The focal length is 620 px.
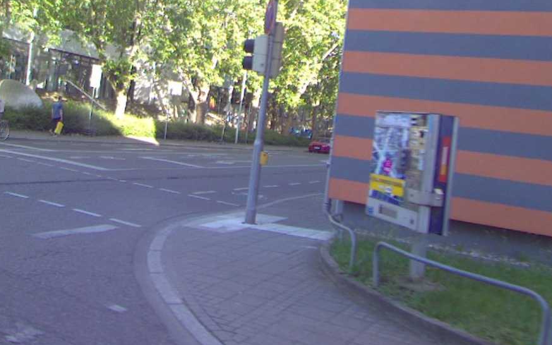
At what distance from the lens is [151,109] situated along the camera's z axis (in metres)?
51.4

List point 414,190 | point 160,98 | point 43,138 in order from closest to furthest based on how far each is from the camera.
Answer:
point 414,190
point 43,138
point 160,98

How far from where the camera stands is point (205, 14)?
146ft

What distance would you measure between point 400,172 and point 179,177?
11417 mm

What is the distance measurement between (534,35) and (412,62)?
140 centimetres

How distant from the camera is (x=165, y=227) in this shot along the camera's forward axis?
9150mm

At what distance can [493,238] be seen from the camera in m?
8.37

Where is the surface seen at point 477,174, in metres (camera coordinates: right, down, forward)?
(2.42, -0.01, 8.26)

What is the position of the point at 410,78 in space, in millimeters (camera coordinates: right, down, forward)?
(1710, -1204, 8476)

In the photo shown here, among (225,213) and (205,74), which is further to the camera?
(205,74)

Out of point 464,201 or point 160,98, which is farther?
point 160,98

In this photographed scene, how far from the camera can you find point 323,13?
4758 centimetres

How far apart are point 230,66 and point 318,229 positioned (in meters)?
39.2

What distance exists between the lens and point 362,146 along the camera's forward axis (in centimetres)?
872

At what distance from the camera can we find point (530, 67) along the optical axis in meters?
8.01

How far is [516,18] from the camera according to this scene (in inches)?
315

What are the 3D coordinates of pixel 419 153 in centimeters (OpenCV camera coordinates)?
(123, -17, 583)

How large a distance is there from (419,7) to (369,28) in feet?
2.16

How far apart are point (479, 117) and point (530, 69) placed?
0.78 metres

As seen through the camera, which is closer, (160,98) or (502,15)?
(502,15)

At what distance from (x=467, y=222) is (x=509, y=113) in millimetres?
1372

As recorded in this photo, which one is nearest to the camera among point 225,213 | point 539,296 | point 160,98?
point 539,296

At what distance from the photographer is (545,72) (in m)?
7.96
